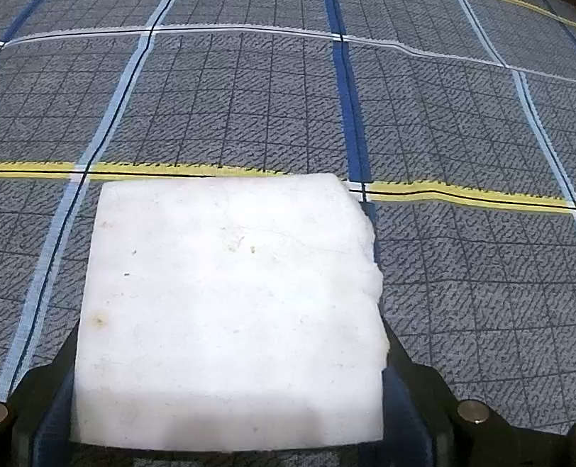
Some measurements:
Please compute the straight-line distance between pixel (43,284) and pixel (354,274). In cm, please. Approximately 9.6cm.
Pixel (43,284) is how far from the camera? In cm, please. Approximately 12.4cm.
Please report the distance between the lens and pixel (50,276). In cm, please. Approximately 12.6cm.
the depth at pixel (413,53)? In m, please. Approximately 0.219m.
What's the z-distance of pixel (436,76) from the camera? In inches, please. Approximately 8.2in.
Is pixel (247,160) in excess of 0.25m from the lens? No.
